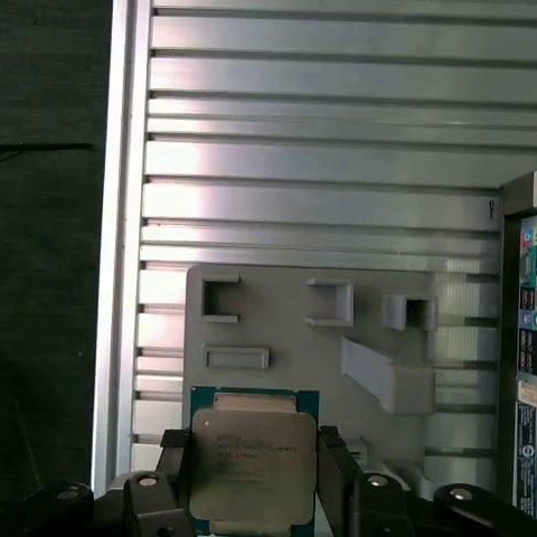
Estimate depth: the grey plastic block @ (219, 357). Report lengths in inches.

I'd estimate 15.4 in.

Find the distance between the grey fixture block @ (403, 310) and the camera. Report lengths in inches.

Around 14.1 in.

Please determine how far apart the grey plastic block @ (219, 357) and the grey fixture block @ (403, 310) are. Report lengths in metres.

0.158 m or so.

